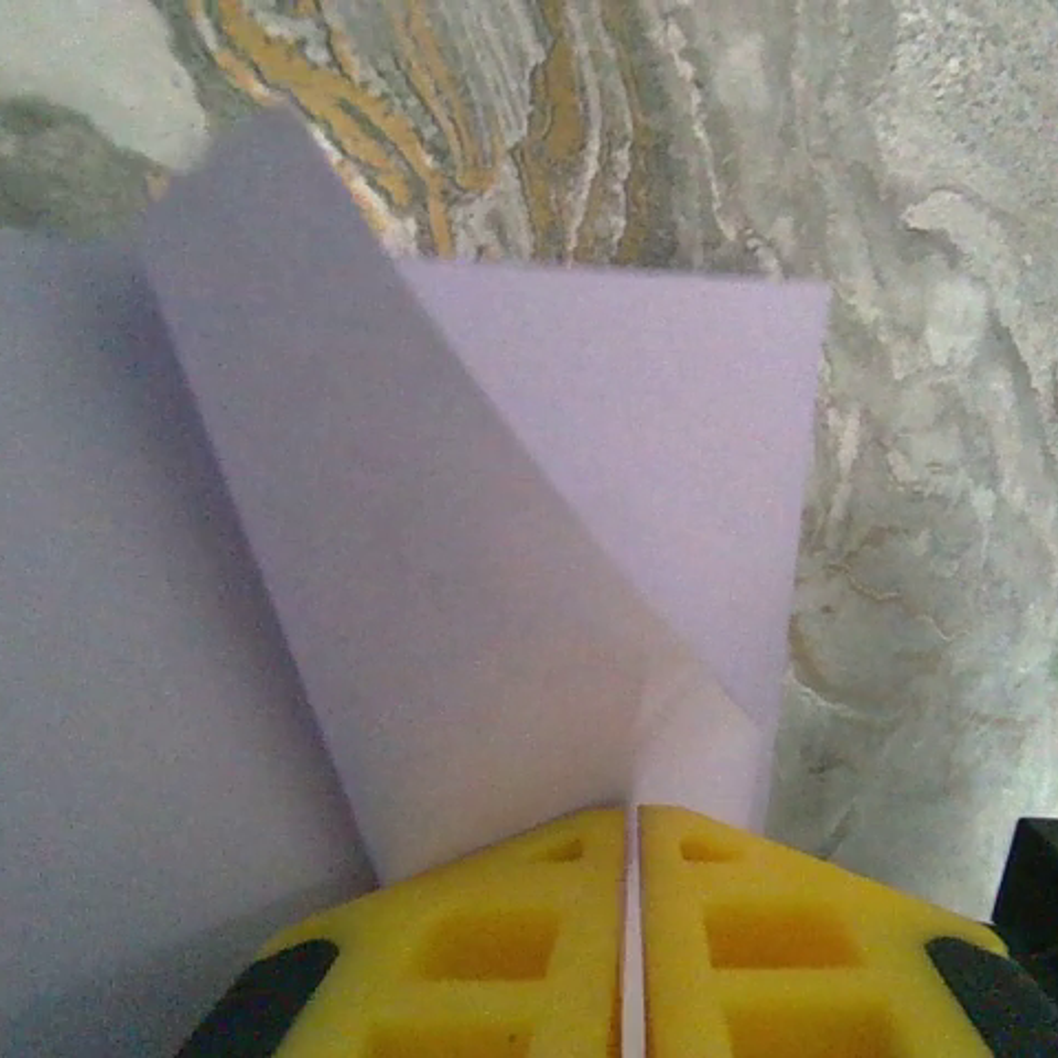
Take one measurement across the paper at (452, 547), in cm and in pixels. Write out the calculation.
Real size ≈ 5.0 cm
Edge pixels: (415, 870), (485, 268)
Apparent size = √((485 − 415)² + (870 − 268)²) = 606 px
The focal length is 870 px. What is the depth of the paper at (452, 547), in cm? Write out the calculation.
Depth = focal length × real size / apparent size = 870 × 5.0 / 606 = 7.2 cm
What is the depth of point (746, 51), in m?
0.09
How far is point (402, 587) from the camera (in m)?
0.07
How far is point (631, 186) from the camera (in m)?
0.08
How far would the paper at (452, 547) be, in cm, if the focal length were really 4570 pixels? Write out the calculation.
Depth = focal length × real size / apparent size = 4570 × 5.0 / 606 = 37.7 cm
